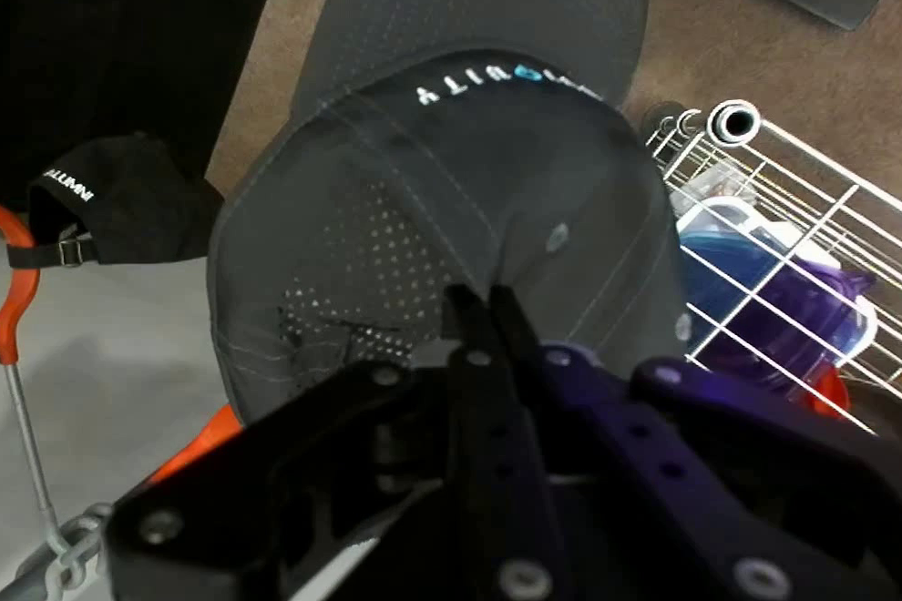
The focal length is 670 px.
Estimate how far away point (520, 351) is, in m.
0.137
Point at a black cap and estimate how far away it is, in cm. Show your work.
Location: (118, 212)
Opposite edges: (111, 138), (116, 263)
Span in pixels = sqrt((116 - 111)^2 + (263 - 138)^2) = 125 px
Real span ≈ 10.9 cm
Depth = focal length * real span / span in pixels = 670 * 10.9 / 125 = 58.4 cm
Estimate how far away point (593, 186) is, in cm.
17.7
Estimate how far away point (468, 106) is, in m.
0.179
